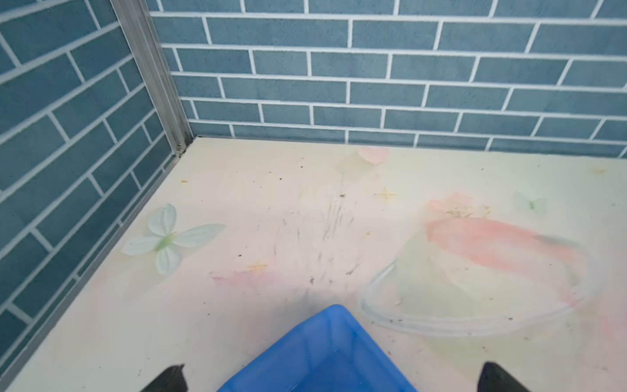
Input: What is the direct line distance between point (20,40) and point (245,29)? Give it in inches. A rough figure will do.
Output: about 10 inches
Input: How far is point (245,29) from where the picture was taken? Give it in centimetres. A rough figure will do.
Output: about 45 centimetres
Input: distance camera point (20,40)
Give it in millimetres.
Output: about 328 millimetres
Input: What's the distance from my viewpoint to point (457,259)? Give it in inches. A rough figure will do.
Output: about 13 inches
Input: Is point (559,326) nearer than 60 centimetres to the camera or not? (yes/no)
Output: yes
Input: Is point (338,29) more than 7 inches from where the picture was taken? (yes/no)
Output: yes
